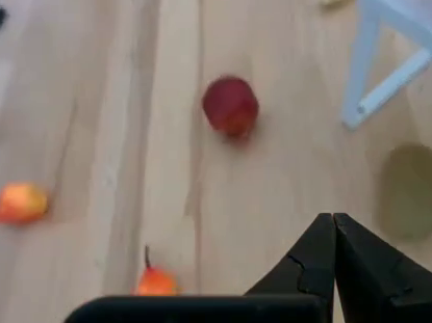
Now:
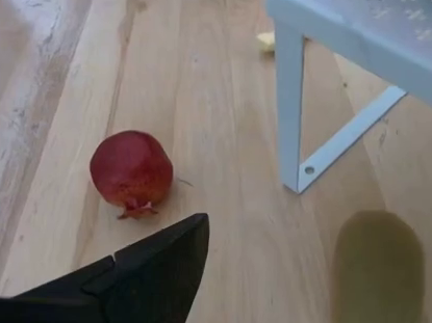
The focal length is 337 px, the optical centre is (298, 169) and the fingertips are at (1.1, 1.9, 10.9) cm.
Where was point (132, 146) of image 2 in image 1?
[236, 89]
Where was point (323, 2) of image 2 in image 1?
[399, 1]
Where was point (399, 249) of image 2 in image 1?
[430, 170]
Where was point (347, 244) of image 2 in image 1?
[393, 166]
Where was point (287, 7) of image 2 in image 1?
[373, 2]
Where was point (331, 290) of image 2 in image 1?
[376, 198]
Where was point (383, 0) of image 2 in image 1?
out of view
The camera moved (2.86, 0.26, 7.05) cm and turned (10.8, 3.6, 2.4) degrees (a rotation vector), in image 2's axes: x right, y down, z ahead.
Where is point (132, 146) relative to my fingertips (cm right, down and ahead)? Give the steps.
Same point in image 1: (236, 89)
Lens distortion: small
Without the rotation = (236, 89) rotated by (-10.8, -3.6, -2.4) degrees = (214, 156)
Shift in x = 214 - 132 = 82 px
Pixels from centre = 214 - 298 = -84 px
Depth = (focal length * move right - pixels from centre * move ahead) / shift = (337 * 2.86 - (-84) * 7.05) / 82 = (963.82 - (-592.2)) / 82 = 1556.02 / 82 = 19.0 cm
Right of the camera = (x - centre x) * depth / focal length = (132 - 298) * 19.0 / 337 = -9.4 cm
Down from the camera = (y - centre y) * depth / focal length = (146 - 169) * 19.0 / 337 = -1.3 cm
Offset = (right, down, depth) - fingertips = (-9.4, -1.3, 19.0) - (1.1, 1.9, 10.9) = (-10.5, -3.2, 8.1) cm
Would closing now pinch that exact spot? no
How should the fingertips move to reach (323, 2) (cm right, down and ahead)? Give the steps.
Same point in image 1: (399, 1)
Lens distortion: small
Without the rotation = (399, 1) rotated by (-10.8, -3.6, -2.4) degrees = (365, 73)
Shift in y = 73 - 2 = 71 px
Pixels from centre = 73 - 169 = -96 px
Depth = (focal length * move down - pixels from centre * move ahead) / shift = (337 * 0.26 - (-96) * 7.05) / 71 = (87.62 - (-676.8)) / 71 = 764.42 / 71 = 10.8 cm
Right of the camera = (x - centre x) * depth / focal length = (323 - 298) * 10.8 / 337 = 0.8 cm
Down from the camera = (y - centre y) * depth / focal length = (2 - 169) * 10.8 / 337 = -5.4 cm
Offset = (right, down, depth) - fingertips = (0.8, -5.4, 10.8) - (1.1, 1.9, 10.9) = (-0.3, -7.3, -0.1) cm
Would closing now pinch that exact spot? no
